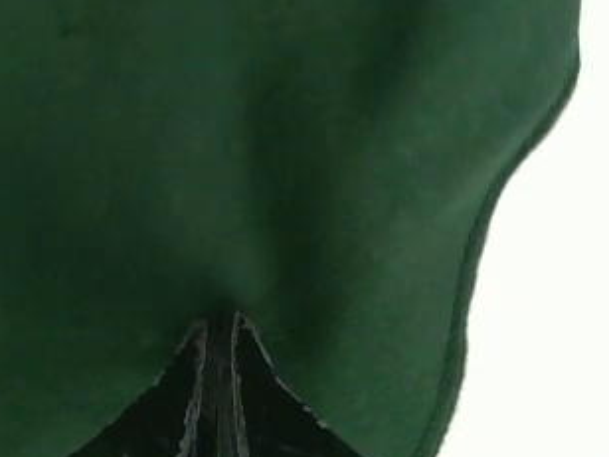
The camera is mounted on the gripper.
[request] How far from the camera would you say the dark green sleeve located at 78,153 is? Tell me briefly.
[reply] 14.5 cm or so.
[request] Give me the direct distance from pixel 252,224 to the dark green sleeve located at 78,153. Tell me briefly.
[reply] Looks like 3.8 cm.
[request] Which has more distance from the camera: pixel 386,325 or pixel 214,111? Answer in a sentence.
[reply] It's pixel 386,325.
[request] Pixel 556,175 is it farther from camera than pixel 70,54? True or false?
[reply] True
